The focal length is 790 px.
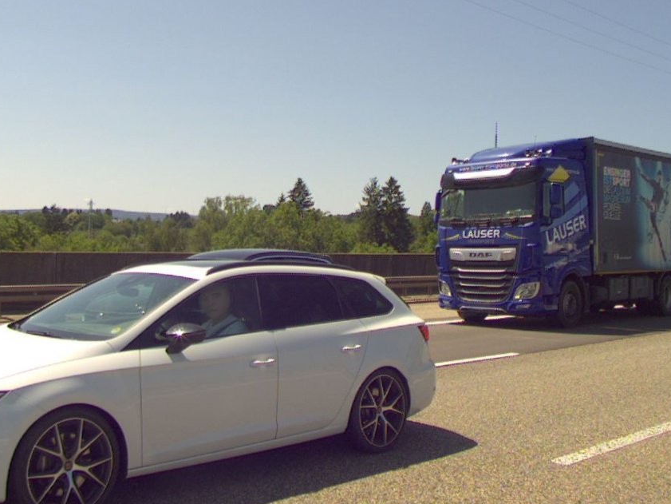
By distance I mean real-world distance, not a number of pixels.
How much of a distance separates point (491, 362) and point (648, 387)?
2.27 m

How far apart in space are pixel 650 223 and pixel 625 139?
7.88ft

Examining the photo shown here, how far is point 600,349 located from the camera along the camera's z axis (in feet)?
42.8

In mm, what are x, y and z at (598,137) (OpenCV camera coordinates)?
(5560, -2346, 17832)

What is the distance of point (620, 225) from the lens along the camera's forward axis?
18.5 m

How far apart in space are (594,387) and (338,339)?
4.59 metres

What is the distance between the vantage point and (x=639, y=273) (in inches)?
792

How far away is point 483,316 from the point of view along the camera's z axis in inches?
727

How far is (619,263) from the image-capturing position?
60.5 ft

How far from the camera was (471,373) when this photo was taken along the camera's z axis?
33.7 feet

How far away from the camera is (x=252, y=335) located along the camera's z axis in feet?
17.3

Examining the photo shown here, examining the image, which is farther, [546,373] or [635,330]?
[635,330]

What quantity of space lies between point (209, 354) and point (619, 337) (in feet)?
37.7

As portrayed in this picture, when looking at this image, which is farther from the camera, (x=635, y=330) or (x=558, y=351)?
(x=635, y=330)

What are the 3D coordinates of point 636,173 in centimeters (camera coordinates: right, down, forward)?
(682, -172, 1922)

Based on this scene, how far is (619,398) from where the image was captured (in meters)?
8.74

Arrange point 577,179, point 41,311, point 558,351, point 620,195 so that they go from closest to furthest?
point 41,311 < point 558,351 < point 577,179 < point 620,195

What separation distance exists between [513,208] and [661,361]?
545 cm

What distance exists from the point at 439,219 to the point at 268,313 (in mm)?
12997

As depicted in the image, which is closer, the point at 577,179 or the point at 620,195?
the point at 577,179

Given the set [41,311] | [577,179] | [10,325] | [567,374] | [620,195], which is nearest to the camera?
[10,325]

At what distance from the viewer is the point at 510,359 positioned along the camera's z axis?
11.6m

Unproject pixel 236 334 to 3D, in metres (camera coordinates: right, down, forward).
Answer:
(-0.65, 0.52, 5.16)
